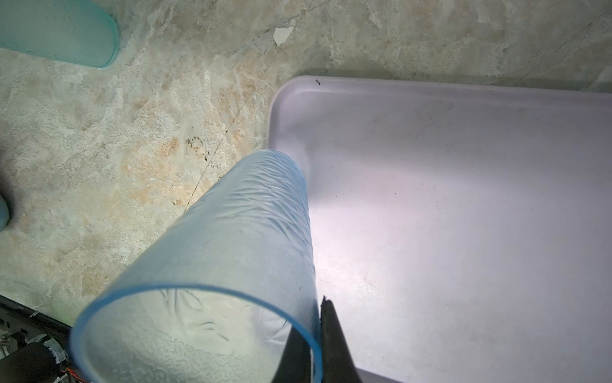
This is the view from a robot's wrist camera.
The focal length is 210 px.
Q: The spot at pixel (467, 169) vs the spot at pixel (229, 88), which is nearer the lens?
A: the spot at pixel (467, 169)
Q: Which lies at the greater depth: the spot at pixel (504, 257) or the spot at pixel (230, 366)?
A: the spot at pixel (504, 257)
Q: How far from the camera would you say the spot at pixel (74, 115) is?
A: approximately 267mm
Q: Depth reading at the spot at pixel (322, 120)?
A: approximately 200mm
Q: Estimate depth: the spot at pixel (509, 102).
A: approximately 168mm
